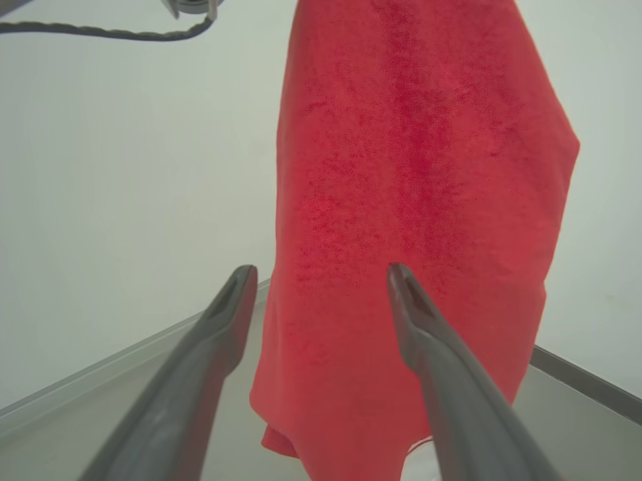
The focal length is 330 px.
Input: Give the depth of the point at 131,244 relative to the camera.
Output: The depth is 61.5 centimetres.
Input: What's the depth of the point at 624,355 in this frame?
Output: The point at 624,355 sits about 47.8 centimetres away.
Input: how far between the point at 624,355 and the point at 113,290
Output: They're about 90.4 centimetres apart.
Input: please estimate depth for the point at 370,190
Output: Its depth is about 13.9 centimetres.
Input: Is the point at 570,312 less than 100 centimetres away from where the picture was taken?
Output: Yes.
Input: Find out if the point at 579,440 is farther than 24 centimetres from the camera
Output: Yes.
